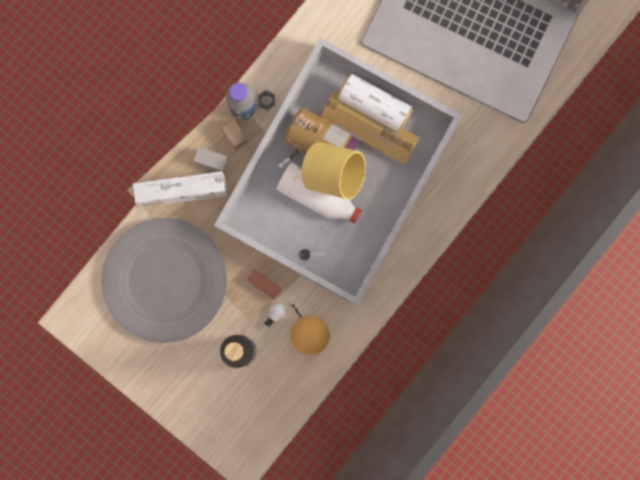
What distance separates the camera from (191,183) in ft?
8.211

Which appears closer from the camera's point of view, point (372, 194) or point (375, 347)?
point (372, 194)

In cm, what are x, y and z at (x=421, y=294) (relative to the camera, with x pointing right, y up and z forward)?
(24.8, -13.3, 335.3)

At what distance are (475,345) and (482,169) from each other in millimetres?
342

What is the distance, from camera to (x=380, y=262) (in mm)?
2507

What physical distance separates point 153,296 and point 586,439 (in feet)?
4.200

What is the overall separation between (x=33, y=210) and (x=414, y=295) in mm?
957

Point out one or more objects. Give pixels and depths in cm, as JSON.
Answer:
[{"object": "bottle", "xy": [238, 351], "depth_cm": 233.8}]

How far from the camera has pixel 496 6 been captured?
8.558 feet

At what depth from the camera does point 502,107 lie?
2.595 m

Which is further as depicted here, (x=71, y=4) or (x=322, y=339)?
(x=71, y=4)

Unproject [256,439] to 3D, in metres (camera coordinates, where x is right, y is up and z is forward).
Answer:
(-0.118, -0.372, 2.556)

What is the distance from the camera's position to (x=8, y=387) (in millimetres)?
3329

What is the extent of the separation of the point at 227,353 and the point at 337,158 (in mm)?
398

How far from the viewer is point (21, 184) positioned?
3367 mm

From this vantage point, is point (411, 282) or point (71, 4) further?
point (71, 4)

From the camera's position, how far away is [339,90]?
2603 millimetres

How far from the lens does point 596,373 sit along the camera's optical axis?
131.54 inches
